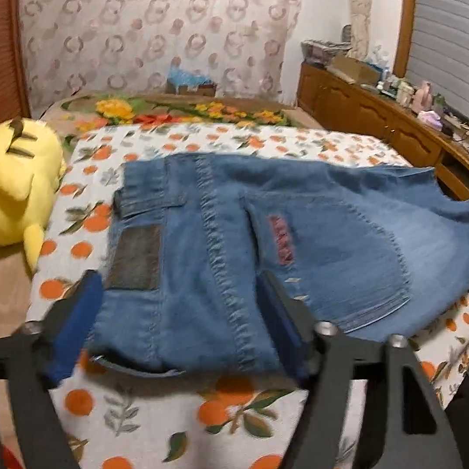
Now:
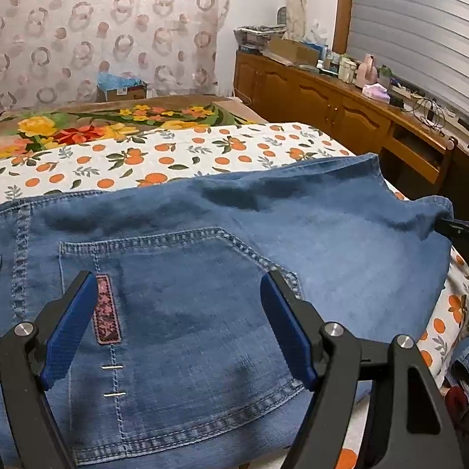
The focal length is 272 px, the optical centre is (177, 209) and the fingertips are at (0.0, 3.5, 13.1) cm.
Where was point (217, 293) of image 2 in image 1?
[351, 237]
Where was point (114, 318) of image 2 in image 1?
[289, 246]
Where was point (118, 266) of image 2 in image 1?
[286, 212]
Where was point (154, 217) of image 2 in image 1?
[305, 182]
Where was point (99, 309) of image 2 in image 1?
[278, 238]
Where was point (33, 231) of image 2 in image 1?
[216, 177]
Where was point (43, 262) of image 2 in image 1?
[230, 200]
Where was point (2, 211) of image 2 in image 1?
[179, 157]
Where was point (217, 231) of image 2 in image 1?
[342, 200]
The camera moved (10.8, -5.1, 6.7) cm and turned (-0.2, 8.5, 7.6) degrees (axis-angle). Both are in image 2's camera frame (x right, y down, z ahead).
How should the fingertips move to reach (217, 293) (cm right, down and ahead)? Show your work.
Same point in image 1: (351, 237)
Lens distortion: too large to triangulate
Depth by eye ≈ 18.0 cm
Right of the camera ≈ 2.8 cm
Down from the camera ≈ 5.8 cm
Offset = (right, down, depth) − fingertips = (2.8, 5.8, 18.0) − (0.0, 3.5, 13.1) = (2.8, 2.3, 4.9) cm
Is that point where the fingertips would close? no
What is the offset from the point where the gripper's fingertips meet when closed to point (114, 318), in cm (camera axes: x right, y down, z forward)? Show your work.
Same point in image 1: (289, 246)
Lens distortion: too large to triangulate
Depth by eye ≈ 16.2 cm
Right of the camera ≈ -4.1 cm
Down from the camera ≈ 7.1 cm
Offset = (right, down, depth) − fingertips = (-4.1, 7.1, 16.2) − (0.0, 3.5, 13.1) = (-4.1, 3.6, 3.1) cm
Is that point where the fingertips would close? no
